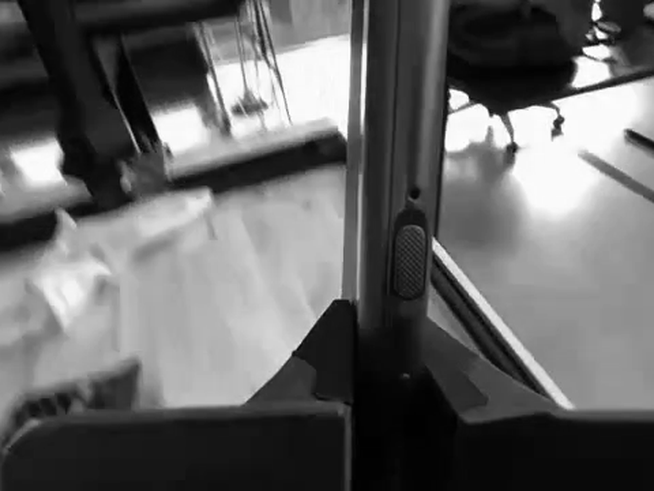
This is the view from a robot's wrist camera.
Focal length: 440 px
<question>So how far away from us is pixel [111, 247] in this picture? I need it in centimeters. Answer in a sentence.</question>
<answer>Its depth is about 59.7 cm.</answer>
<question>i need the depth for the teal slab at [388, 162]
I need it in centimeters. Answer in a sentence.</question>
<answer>It's roughly 6.9 cm from the lens.</answer>
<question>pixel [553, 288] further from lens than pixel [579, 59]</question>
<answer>Yes.</answer>
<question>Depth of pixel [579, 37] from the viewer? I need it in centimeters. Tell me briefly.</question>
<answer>94.6 cm.</answer>
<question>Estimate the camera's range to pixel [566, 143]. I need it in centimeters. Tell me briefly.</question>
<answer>Somewhere near 221.7 cm.</answer>
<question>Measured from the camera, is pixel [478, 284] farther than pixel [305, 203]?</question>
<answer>Yes.</answer>
